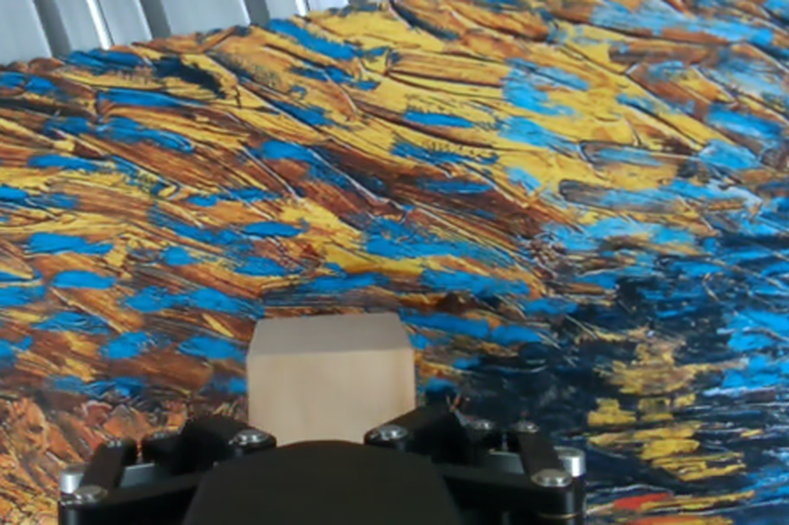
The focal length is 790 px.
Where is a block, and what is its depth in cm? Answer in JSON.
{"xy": [331, 372], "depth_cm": 28.3}
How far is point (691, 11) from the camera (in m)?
0.33
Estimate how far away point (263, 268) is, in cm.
33.8
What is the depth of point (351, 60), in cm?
33.1
